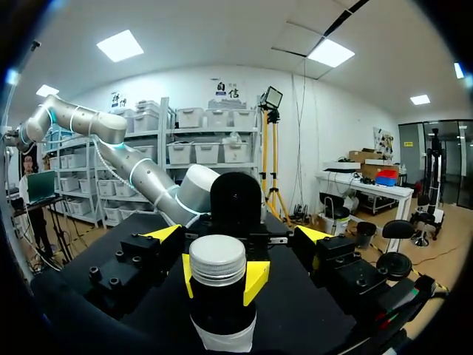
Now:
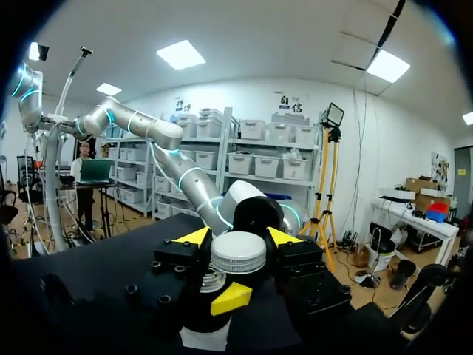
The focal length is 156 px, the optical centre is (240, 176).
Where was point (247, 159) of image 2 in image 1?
[187, 148]
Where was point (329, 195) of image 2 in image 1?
[273, 173]
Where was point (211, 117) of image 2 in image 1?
[147, 109]
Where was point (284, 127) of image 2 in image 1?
[221, 112]
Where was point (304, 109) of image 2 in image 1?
[241, 94]
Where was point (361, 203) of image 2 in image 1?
[306, 177]
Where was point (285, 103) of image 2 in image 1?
[222, 90]
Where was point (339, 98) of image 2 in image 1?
[277, 82]
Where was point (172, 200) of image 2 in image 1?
[119, 203]
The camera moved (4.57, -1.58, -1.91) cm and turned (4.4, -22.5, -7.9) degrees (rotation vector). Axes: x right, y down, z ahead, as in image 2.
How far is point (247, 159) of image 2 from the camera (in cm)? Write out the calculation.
In image 1: (187, 148)
Lens distortion: small
With the camera's turn undone = (187, 148) rotated by (-4.4, 22.5, 7.9) degrees = (253, 159)
Disparity in x = 253 - 247 = 6 px, too small to triangulate
Depth by eye ≈ 177.1 cm
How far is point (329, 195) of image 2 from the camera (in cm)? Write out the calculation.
In image 1: (273, 173)
Lens distortion: too large to triangulate
Depth by eye ≈ 171.6 cm
